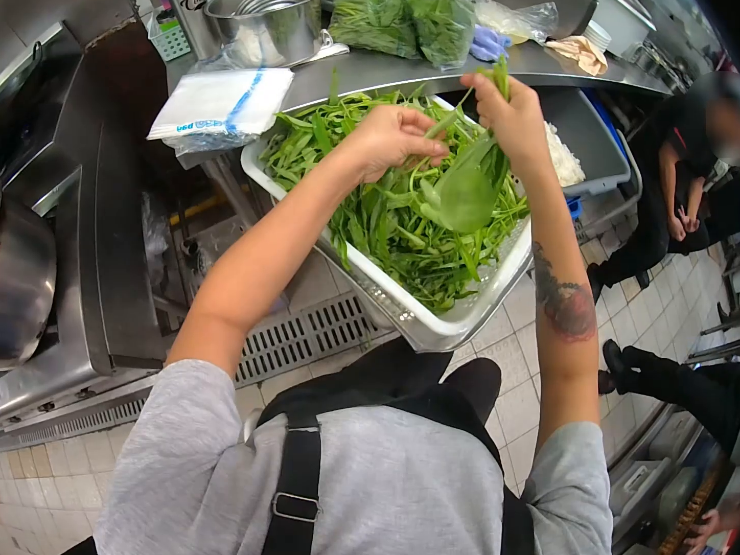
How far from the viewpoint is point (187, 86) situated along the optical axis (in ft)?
1.300

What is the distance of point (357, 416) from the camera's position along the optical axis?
0.264 m

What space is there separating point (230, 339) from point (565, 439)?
0.335m

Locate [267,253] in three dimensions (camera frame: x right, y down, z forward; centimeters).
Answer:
(-9.5, -2.3, 28.1)

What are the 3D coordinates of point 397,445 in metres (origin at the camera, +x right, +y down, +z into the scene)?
(0.028, 0.143, 0.245)

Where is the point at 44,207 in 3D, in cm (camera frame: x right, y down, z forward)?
(-65.1, -16.6, 37.1)

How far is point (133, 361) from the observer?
0.418m

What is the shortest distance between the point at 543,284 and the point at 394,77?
475mm

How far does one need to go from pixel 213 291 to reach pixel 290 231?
3.72 inches

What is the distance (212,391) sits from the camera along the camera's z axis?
0.209m

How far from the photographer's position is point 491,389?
0.665 metres

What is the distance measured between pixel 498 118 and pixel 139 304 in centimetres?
69.0

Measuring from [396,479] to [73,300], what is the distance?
52.0 cm

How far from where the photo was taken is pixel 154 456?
0.131 meters

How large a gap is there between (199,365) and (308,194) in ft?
0.586

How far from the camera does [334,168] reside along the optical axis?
0.277 m

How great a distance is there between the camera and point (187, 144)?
0.363 meters

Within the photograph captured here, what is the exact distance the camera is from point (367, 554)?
5.41 inches
